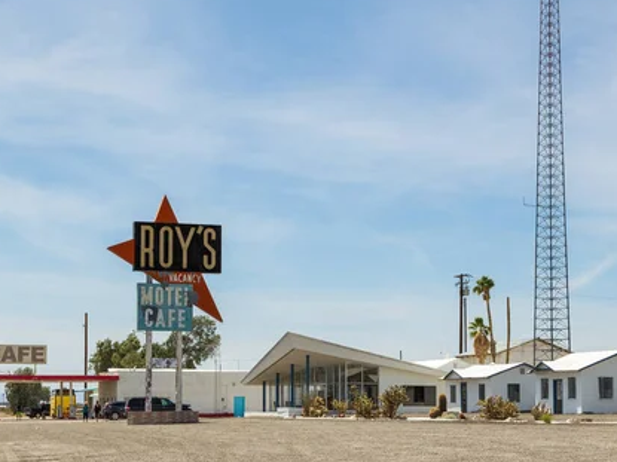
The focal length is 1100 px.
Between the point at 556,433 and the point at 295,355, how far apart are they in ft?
131

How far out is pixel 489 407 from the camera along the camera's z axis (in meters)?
52.8

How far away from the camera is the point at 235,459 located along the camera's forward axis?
83.9 feet

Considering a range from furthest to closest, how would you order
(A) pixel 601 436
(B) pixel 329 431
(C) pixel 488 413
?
1. (C) pixel 488 413
2. (B) pixel 329 431
3. (A) pixel 601 436

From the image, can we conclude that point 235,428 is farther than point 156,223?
No

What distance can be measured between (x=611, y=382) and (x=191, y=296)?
24723 mm

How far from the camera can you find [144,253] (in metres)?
57.4

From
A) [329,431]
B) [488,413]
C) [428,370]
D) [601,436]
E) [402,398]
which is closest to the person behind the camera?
[601,436]

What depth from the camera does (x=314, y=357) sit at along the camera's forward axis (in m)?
75.3

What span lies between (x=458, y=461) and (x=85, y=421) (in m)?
48.4

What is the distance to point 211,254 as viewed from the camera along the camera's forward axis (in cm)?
5926

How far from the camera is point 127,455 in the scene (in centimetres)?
2779

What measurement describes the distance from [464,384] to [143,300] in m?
25.2

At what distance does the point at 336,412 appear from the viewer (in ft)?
225

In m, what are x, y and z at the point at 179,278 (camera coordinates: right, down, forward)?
(-7.13, 2.63, 60.43)

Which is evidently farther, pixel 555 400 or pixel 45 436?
pixel 555 400

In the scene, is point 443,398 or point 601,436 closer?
point 601,436

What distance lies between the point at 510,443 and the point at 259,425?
20947mm

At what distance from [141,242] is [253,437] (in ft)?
75.9

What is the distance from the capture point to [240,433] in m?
40.4

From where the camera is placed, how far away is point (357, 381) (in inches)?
2993

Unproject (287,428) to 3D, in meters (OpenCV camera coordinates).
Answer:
(-0.85, 8.03, 44.69)

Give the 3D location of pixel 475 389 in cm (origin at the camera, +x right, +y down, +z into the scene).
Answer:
(1071, 1026, 7155)
